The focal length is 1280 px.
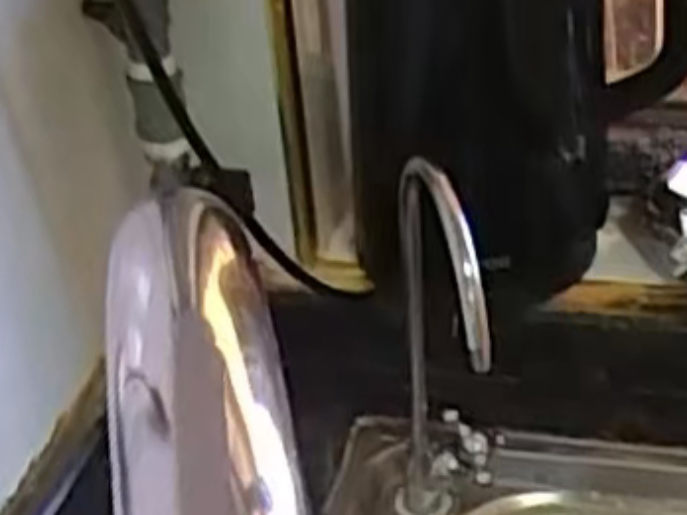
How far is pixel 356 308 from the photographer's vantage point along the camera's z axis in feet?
2.590

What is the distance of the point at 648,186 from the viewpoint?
0.805 m

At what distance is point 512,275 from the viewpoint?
760 millimetres

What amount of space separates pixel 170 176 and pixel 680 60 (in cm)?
32.4

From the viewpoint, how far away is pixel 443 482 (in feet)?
2.414

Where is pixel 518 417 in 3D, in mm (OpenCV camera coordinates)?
(105, 96, 762)

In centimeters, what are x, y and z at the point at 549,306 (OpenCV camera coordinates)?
(12.5, 3.0, 76.9)

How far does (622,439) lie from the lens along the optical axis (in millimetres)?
753

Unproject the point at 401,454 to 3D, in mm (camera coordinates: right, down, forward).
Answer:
(35, 117, 762)

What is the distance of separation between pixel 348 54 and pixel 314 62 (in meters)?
0.023

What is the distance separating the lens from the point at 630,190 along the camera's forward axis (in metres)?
0.805

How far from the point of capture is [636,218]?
822mm

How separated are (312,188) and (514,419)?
0.194 m

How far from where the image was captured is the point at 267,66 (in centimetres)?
75.9

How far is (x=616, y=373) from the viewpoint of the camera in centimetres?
78.0
